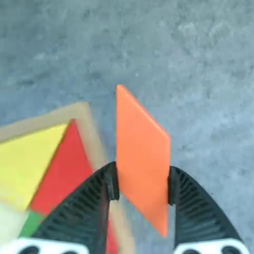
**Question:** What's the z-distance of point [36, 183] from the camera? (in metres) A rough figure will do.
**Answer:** roughly 0.16 metres

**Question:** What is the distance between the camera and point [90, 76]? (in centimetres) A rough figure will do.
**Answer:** roughly 17 centimetres

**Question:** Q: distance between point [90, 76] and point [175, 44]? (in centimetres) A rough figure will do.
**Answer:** roughly 6 centimetres

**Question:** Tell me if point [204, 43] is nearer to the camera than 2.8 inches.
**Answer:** no

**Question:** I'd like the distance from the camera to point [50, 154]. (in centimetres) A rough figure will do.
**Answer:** roughly 16 centimetres

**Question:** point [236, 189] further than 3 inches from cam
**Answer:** yes

